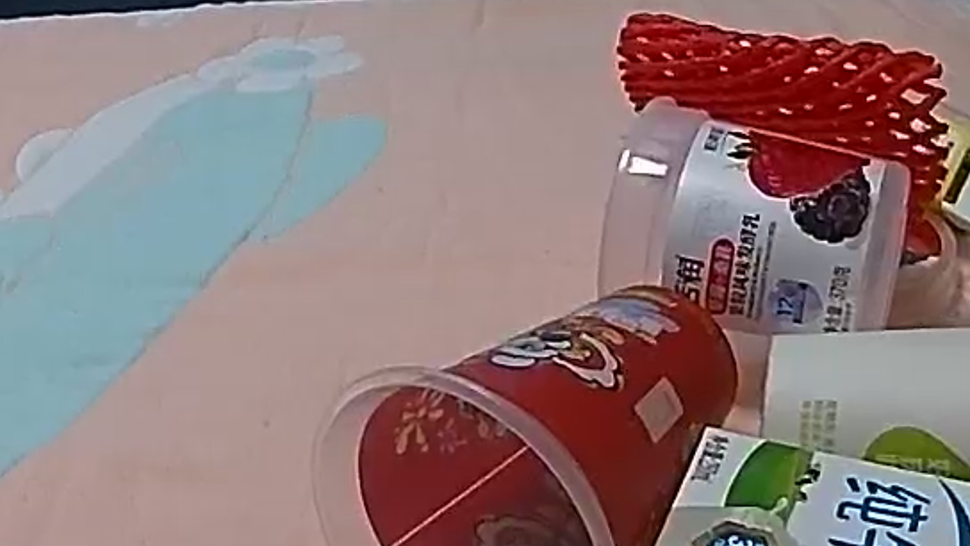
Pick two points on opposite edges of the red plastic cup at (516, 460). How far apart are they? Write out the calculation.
True size ≈ 8.3 cm
Endpoints: (358, 383), (658, 529)
Apparent size = √((658 - 358)² + (529 - 383)²) = 334 px
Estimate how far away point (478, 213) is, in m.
0.495
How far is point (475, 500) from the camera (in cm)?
32.1
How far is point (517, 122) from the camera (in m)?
0.577
